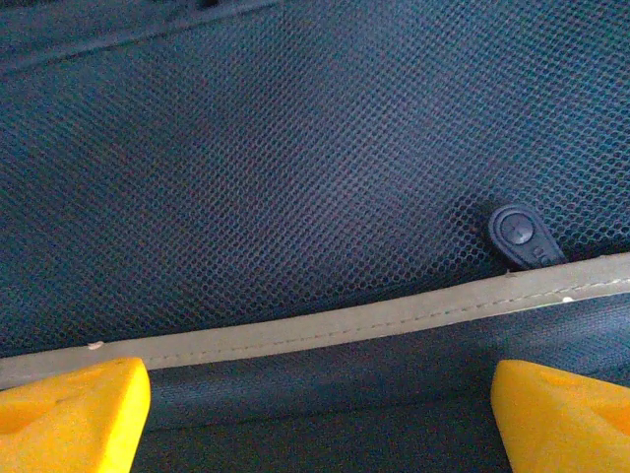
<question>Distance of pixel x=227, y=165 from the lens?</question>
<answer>It's roughly 0.130 m from the lens.</answer>
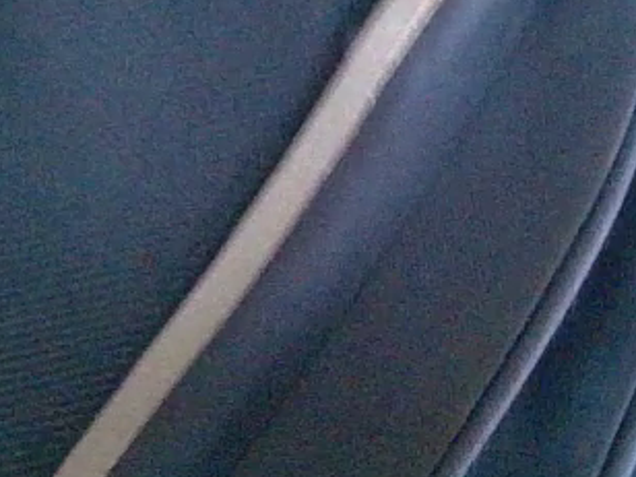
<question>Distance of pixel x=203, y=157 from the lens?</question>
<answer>It's roughly 0.162 m from the lens.</answer>
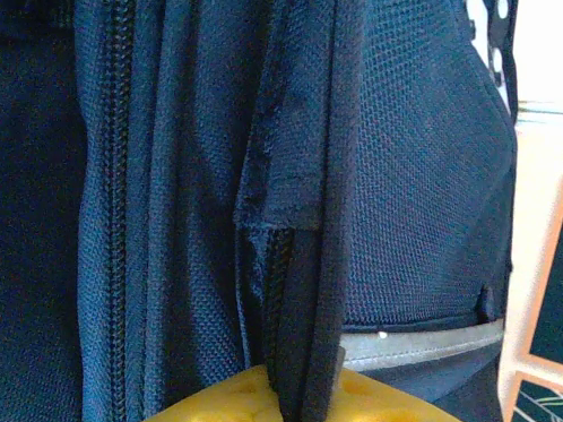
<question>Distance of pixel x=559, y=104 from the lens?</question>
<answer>It's roughly 0.777 m from the lens.</answer>
